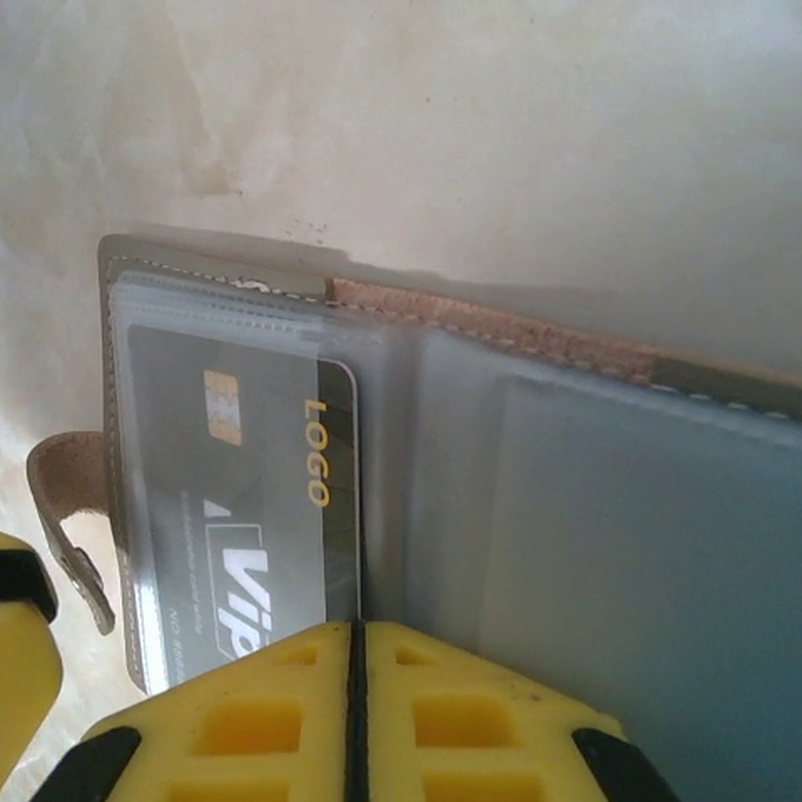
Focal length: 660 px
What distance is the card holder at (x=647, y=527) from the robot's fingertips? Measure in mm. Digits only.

44

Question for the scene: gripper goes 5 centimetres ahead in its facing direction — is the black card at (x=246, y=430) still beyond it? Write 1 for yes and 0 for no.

0

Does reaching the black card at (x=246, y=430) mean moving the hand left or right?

left

